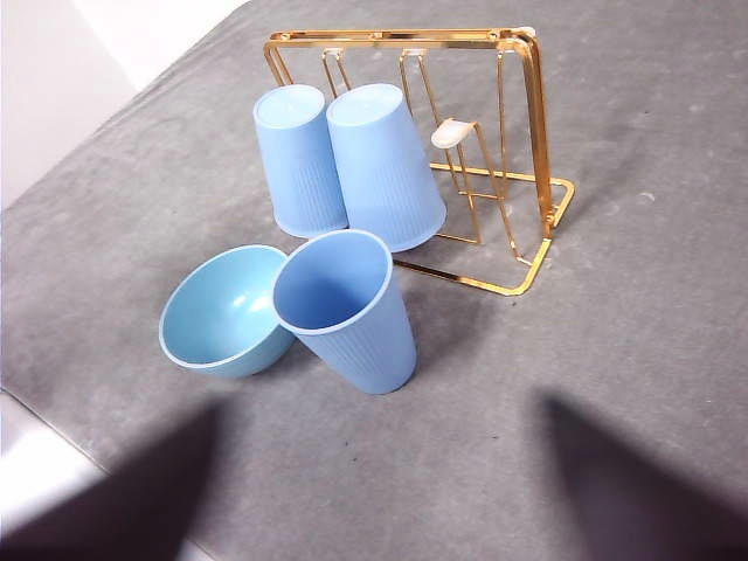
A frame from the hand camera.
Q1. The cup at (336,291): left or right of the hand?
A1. Left.

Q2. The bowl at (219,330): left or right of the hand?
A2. Left.

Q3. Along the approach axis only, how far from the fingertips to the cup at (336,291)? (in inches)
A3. Roughly 9.4 in.

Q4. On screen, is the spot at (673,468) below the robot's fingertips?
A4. Yes.

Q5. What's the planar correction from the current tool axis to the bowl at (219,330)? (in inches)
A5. 5.7 in to the left; 5.4 in down.

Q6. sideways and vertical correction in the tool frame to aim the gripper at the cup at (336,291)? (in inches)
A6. 1.3 in to the left; 2.8 in down.

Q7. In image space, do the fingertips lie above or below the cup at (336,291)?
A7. Below.

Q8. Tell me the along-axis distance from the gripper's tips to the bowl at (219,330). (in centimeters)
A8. Roughly 31.1 cm.

